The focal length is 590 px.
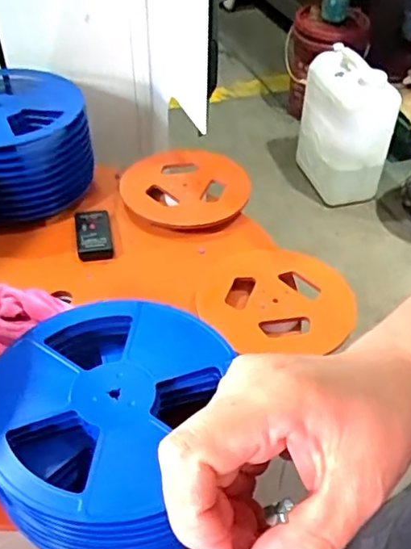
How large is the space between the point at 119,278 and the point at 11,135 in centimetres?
32.5

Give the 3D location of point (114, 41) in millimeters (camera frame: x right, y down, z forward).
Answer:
(-217, -542, 1485)

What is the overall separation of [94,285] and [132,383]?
16.47 inches

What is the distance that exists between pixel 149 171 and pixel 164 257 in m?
0.238

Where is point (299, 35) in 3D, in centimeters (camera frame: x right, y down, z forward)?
(31.9, -79.4, 211.8)

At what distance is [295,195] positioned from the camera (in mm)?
2046

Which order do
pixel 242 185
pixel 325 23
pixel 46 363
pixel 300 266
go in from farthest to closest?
pixel 325 23
pixel 242 185
pixel 300 266
pixel 46 363

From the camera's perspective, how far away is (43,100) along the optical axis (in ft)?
3.881

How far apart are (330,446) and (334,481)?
0.012 m

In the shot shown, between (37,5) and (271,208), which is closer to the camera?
(37,5)

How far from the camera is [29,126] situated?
1141 millimetres

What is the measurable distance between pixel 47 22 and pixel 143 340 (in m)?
0.921

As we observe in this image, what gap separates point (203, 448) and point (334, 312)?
83.4cm

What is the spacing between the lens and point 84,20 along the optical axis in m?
1.386

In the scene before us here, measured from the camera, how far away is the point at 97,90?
1.435m

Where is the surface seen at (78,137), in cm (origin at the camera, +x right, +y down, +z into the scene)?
(-23.8, -25.0, 114.9)

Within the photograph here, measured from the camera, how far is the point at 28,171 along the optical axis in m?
1.121

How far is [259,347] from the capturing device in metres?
0.960

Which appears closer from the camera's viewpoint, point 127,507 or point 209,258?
point 127,507

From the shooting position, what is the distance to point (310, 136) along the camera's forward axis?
1.942 meters

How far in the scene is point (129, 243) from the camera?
1147 millimetres

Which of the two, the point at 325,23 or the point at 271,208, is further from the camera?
the point at 325,23

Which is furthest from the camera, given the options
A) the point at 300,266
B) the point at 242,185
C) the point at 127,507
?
the point at 242,185
